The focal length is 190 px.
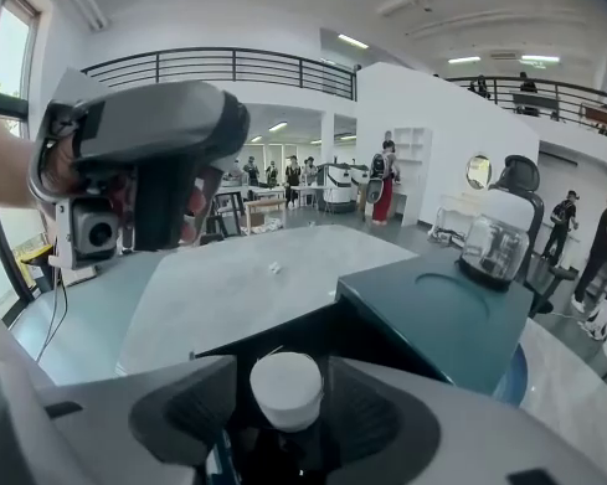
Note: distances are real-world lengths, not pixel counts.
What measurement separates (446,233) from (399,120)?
7.972 feet

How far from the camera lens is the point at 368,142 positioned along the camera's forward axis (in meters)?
4.14

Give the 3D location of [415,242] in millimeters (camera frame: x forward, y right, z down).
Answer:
(2715, 1727, -32)

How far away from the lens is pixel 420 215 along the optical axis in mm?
3536

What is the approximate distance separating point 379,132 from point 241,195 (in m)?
3.58

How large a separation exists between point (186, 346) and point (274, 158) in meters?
5.24

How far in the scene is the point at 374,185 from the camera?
352.5 centimetres

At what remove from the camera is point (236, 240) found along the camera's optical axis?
57.1 centimetres

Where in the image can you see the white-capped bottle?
(288, 398)

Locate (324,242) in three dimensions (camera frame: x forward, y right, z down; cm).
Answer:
(55.5, 6.3, -0.1)

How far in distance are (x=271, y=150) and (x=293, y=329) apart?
528.1cm

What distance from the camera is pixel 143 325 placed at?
0.21m

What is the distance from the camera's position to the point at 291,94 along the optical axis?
139.40 inches

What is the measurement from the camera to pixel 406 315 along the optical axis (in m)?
0.13

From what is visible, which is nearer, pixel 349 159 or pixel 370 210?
pixel 370 210

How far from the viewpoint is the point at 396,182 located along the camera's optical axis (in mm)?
3571

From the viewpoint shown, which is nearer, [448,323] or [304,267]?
[448,323]

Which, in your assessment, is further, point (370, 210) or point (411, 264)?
point (370, 210)
